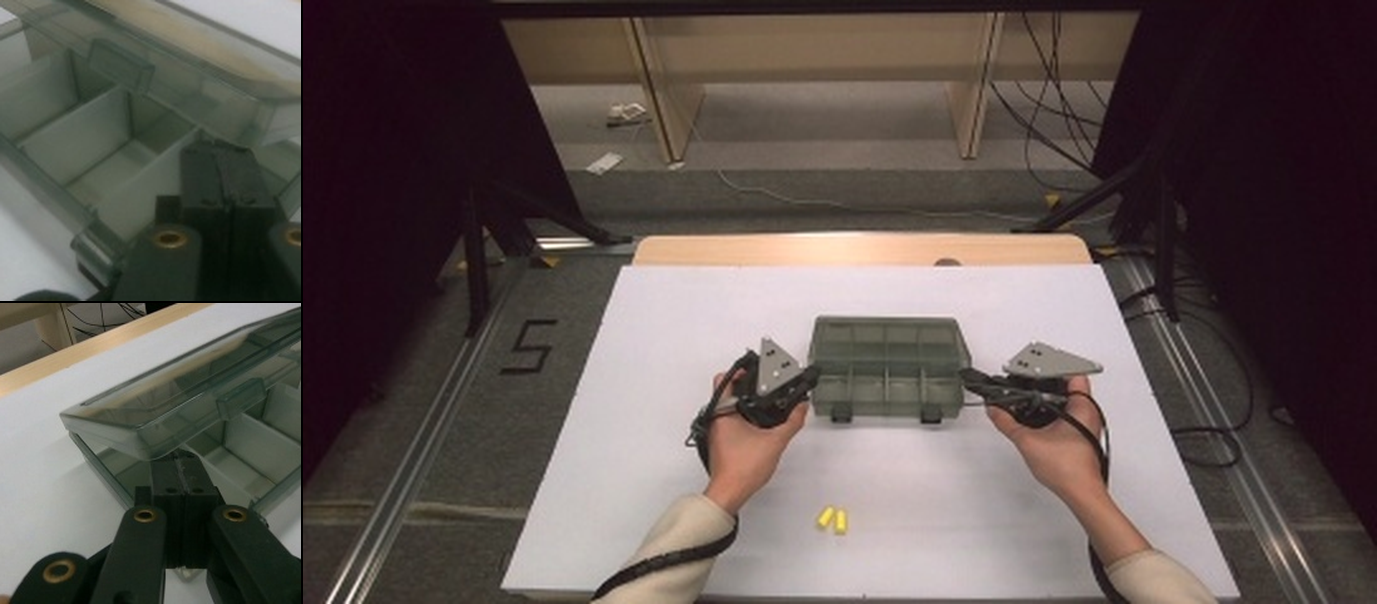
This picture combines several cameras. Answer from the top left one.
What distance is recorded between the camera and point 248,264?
0.08 metres

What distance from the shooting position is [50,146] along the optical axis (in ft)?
0.62

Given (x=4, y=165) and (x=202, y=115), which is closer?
(x=202, y=115)

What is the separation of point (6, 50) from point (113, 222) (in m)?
0.16

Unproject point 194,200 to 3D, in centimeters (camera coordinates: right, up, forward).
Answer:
(0.9, -1.0, 7.7)

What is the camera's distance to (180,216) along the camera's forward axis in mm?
77

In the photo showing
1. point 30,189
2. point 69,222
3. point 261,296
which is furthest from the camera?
point 30,189

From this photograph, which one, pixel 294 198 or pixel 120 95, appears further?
pixel 120 95

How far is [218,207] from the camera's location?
0.07 metres

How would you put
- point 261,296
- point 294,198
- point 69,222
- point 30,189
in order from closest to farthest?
point 261,296 < point 294,198 < point 69,222 < point 30,189

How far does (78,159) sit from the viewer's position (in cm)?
20.8

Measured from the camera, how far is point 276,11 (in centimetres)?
33.8

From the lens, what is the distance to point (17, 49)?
0.857 feet

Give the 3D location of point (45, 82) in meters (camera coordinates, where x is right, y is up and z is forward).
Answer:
(-0.059, 0.039, 0.231)

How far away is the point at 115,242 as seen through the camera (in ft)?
0.44

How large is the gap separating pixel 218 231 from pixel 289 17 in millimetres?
304

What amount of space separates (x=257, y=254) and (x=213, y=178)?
18 millimetres

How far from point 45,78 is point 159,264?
186mm

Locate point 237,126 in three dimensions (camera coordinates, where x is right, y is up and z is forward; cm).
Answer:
(2.0, 0.6, 9.1)

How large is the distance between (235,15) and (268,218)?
296 mm

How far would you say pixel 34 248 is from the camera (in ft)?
0.63

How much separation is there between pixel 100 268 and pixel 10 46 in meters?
0.17

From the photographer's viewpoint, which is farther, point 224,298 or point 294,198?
point 294,198
